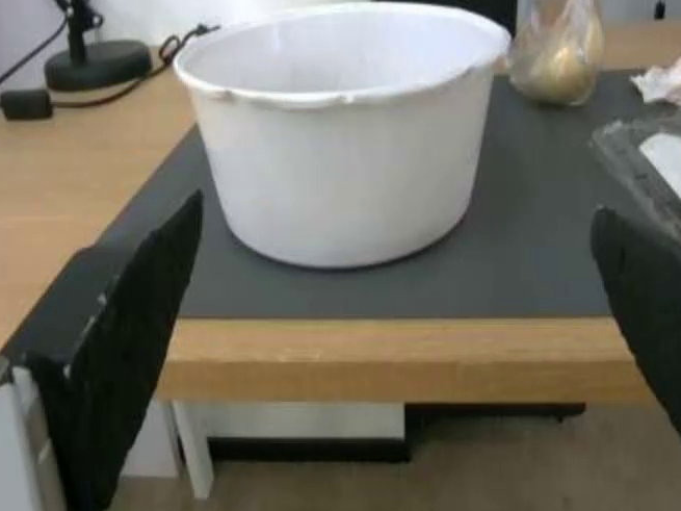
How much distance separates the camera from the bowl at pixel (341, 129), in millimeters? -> About 284 mm
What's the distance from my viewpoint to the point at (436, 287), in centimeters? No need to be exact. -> About 31 cm
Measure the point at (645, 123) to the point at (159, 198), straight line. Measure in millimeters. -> About 417 mm
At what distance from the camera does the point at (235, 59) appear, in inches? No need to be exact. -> About 17 in
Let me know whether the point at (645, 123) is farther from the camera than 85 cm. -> No
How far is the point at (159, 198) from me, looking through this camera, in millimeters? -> About 426 mm
